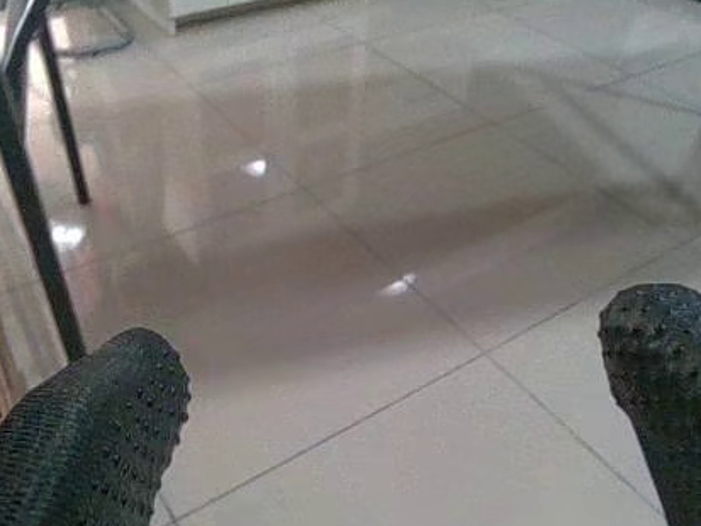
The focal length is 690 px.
Query: The spot at pixel (583, 301) and the spot at pixel (248, 199): distance? [centimeters] A rough figure will do. Say it as you would aloud.
Result: Sixty-five centimetres.
Query: Distance of the spot at pixel (248, 199) from the lens? [centimeters] A rough figure will do. Say it as you would aloud.
Result: One hundred thirty-five centimetres.
Query: The spot at pixel (450, 326) is how far from the camera? [centimeters] A rough figure will do. Say it as you would aloud.
Result: One hundred twelve centimetres.
